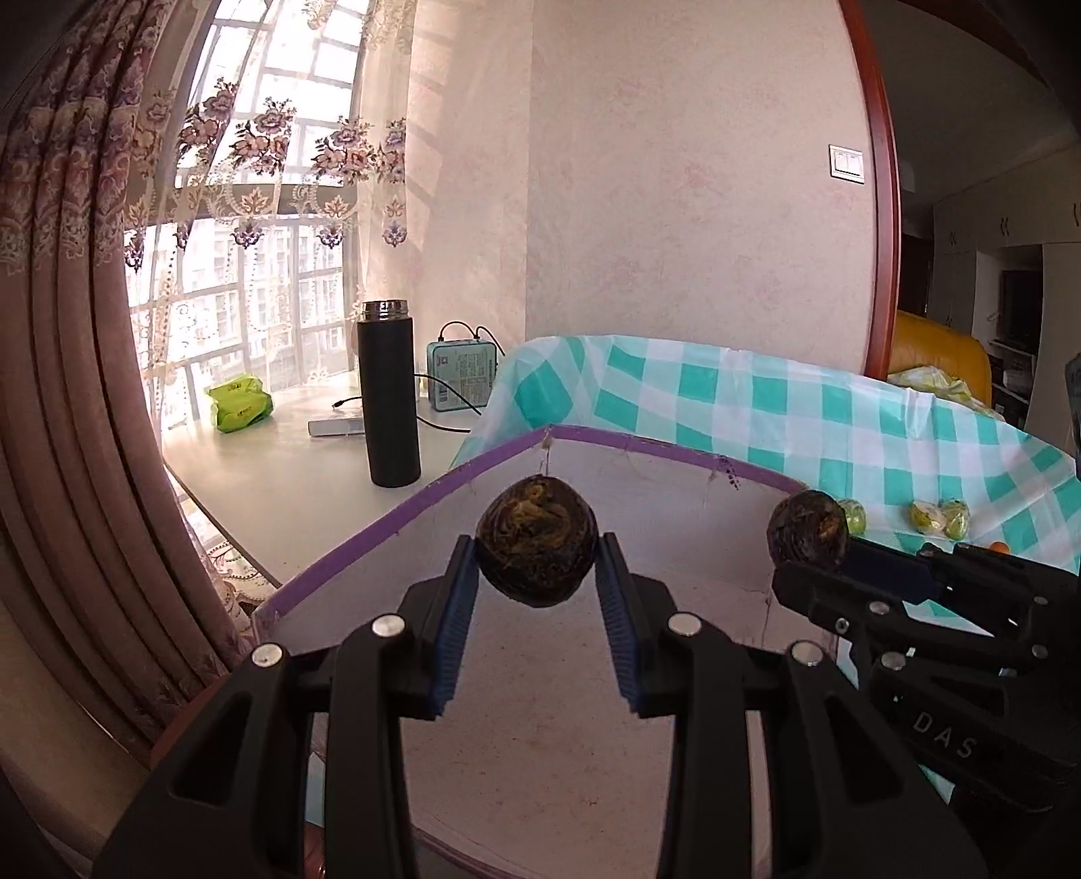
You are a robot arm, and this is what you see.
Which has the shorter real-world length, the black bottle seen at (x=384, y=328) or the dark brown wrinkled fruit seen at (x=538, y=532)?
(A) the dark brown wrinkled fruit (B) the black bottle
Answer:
(A) the dark brown wrinkled fruit
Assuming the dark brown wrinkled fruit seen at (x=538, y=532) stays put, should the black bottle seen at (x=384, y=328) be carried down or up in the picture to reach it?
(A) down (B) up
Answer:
(A) down
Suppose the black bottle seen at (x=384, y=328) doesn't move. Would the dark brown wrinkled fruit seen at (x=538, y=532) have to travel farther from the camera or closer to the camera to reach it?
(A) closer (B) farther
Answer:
(B) farther
